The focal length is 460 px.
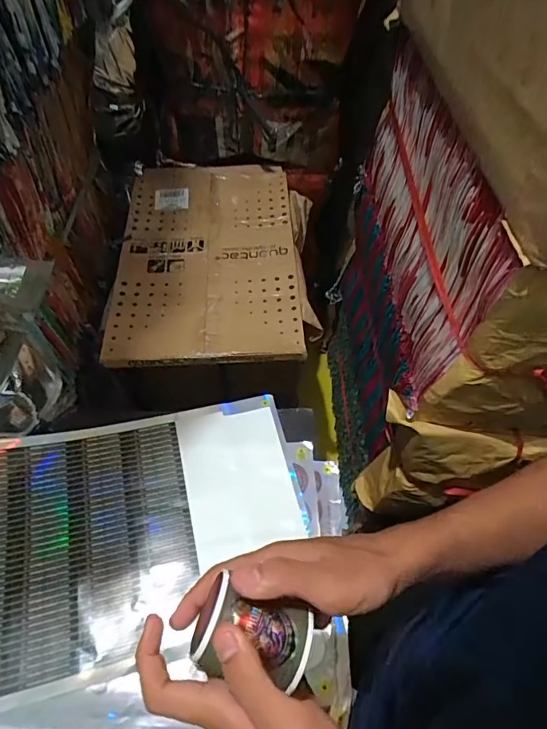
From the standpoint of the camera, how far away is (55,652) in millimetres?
530

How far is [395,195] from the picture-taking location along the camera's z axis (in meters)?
0.937

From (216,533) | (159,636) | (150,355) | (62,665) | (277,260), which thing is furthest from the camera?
(277,260)

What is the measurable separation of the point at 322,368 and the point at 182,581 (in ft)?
3.854

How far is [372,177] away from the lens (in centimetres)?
109.5

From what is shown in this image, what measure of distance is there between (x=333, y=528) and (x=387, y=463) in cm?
34.7

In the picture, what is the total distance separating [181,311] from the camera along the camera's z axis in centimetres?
80.0

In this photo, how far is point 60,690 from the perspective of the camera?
509mm

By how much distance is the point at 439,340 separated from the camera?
69.3 centimetres

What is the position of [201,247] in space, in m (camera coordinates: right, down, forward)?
(-0.140, -0.226, 0.884)

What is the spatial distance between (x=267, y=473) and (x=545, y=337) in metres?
0.409

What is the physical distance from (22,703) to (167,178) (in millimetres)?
938

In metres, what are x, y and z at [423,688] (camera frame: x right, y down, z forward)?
(0.100, 0.216, 0.304)

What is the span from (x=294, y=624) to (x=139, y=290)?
67.0 cm

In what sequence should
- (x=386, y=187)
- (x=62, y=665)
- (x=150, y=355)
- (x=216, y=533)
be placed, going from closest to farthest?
(x=62, y=665), (x=216, y=533), (x=150, y=355), (x=386, y=187)

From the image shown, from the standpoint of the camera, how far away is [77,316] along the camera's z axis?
0.820 metres

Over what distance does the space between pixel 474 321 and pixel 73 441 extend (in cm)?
58.5

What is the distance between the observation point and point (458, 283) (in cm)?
63.3

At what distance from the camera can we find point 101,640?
1.774 ft

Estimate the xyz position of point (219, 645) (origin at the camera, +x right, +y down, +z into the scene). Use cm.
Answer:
(-3.0, 15.8, 25.7)

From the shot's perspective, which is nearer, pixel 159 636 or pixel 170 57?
pixel 159 636

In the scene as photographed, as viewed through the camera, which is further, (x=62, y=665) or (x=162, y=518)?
(x=162, y=518)
